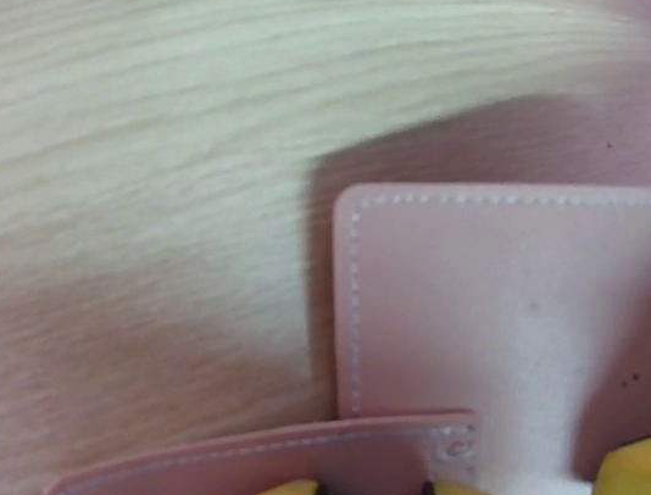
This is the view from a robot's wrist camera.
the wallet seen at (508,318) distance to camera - 8.4 cm
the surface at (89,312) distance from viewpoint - 7.6 cm
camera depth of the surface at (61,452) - 7.3 cm
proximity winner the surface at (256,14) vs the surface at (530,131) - the surface at (256,14)
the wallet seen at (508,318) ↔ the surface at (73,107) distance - 8.1 cm
